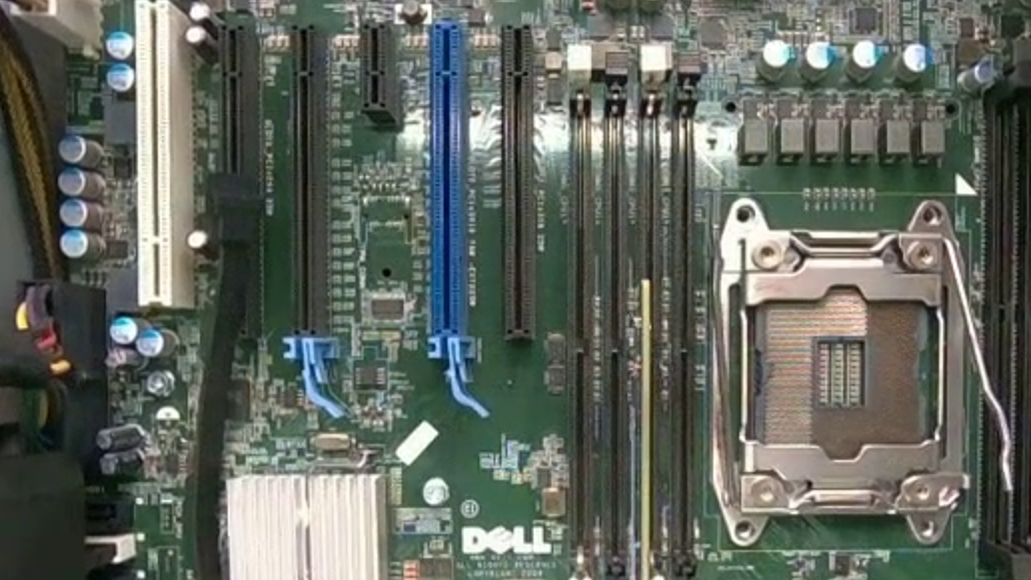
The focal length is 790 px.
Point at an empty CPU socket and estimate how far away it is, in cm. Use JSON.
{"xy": [836, 367], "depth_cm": 23.4}
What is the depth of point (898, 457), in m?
0.23
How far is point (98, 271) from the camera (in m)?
0.23
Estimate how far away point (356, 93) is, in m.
0.23
